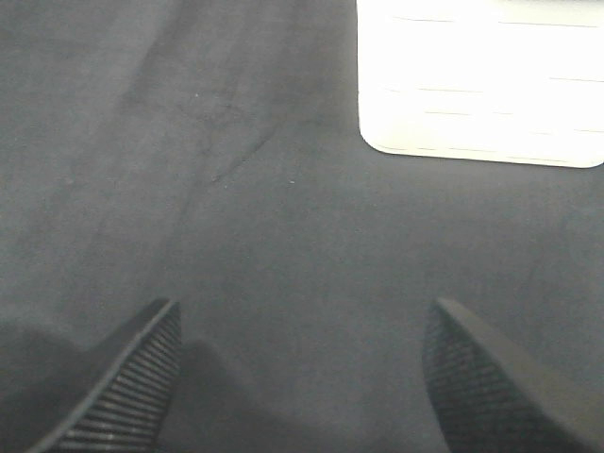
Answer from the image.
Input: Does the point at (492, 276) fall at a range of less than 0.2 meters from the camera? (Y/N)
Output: N
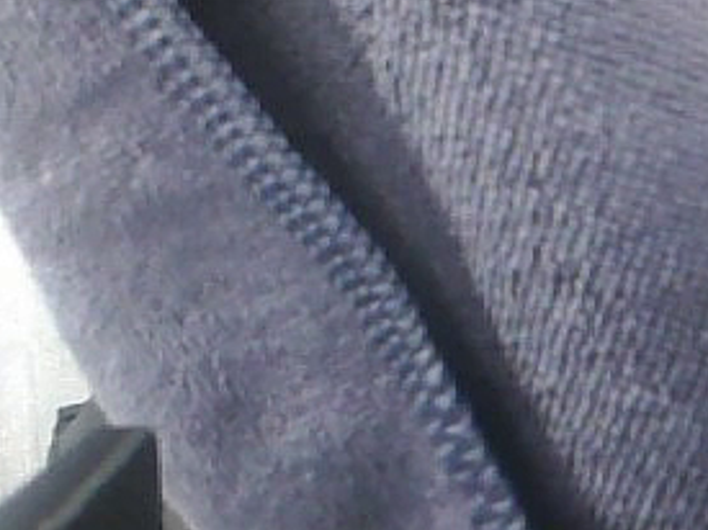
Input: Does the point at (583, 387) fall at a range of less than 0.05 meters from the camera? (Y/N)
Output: N
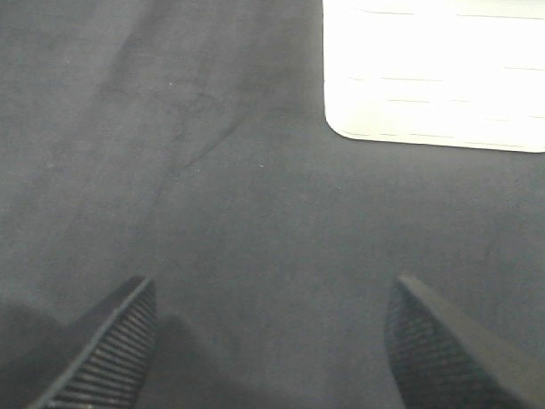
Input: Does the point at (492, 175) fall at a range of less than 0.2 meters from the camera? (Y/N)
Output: N
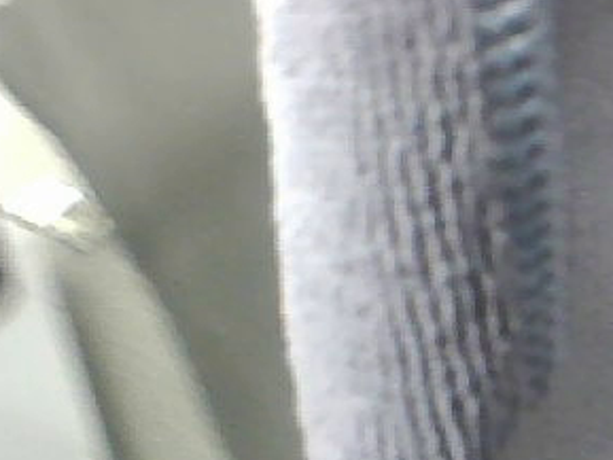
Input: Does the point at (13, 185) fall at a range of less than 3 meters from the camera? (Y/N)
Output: Y
